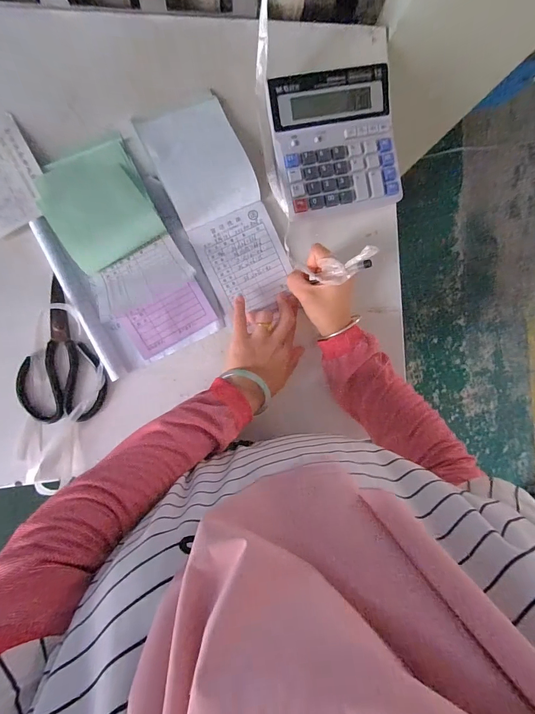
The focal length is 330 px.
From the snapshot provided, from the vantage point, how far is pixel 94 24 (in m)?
0.368

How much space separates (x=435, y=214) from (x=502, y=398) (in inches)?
32.44

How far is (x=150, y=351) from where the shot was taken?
41.8cm

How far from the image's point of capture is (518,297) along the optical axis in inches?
57.24

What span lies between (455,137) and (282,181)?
1.328 meters

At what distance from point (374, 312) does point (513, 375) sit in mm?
1349

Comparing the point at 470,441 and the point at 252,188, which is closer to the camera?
the point at 252,188

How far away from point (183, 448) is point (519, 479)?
5.473 ft

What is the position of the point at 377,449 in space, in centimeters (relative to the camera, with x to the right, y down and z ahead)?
(10.5, 8.8, 31.8)

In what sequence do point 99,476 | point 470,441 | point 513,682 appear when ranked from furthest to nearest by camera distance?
point 470,441 > point 99,476 > point 513,682

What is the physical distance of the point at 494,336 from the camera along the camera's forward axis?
4.719ft

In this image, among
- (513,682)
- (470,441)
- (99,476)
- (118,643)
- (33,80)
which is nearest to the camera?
(513,682)

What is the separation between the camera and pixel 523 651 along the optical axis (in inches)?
4.67

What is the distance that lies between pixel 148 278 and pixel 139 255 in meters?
0.029

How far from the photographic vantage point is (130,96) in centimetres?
40.6

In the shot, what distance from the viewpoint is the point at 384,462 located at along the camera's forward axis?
0.301 meters

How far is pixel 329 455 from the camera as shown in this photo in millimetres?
301

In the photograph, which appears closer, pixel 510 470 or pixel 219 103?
pixel 219 103

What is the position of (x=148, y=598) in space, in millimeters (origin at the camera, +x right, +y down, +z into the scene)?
(-64, 129, 178)

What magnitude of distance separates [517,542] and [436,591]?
112 mm

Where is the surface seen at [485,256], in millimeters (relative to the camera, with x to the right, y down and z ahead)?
(934, -430, 1424)

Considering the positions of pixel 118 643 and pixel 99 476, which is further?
pixel 99 476

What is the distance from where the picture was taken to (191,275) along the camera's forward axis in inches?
16.34
